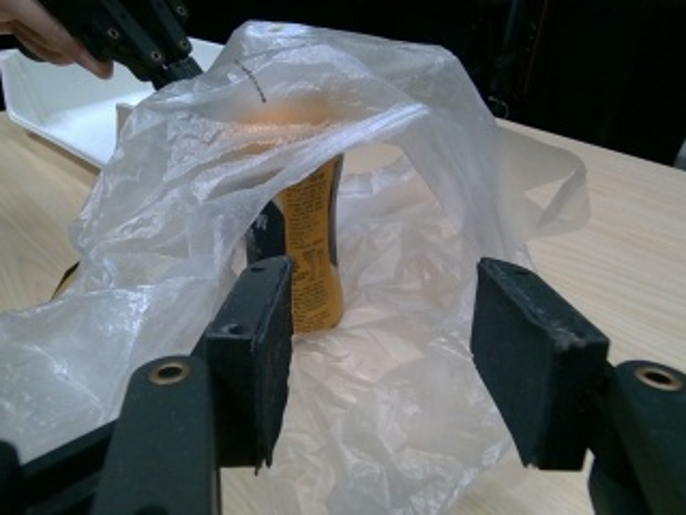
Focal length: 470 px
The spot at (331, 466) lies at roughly 8.3 in from the camera.
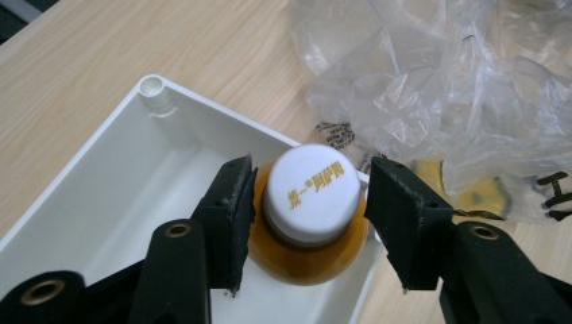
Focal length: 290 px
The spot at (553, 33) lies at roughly 13.1 in from the camera.
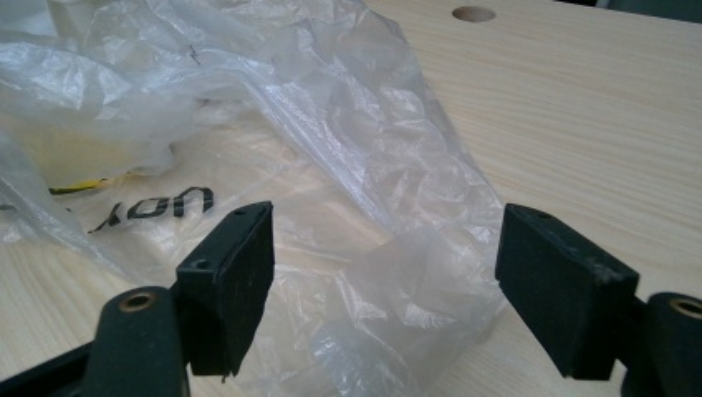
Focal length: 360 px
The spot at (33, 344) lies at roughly 6.7 in from the camera.
